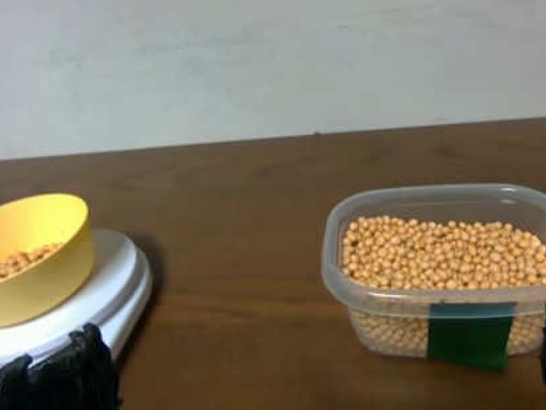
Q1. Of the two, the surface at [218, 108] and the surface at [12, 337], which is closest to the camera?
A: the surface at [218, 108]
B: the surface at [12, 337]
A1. B

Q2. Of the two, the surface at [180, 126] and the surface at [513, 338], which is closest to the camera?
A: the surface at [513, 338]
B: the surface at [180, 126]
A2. A

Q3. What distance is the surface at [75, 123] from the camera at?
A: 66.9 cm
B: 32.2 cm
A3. A

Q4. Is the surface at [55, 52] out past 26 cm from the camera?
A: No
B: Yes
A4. B

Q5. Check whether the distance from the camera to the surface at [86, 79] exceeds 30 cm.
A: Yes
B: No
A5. A

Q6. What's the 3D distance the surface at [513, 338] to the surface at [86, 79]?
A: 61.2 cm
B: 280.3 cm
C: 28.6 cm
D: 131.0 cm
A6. A

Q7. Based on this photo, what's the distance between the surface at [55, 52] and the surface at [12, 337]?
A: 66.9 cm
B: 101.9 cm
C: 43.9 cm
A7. C

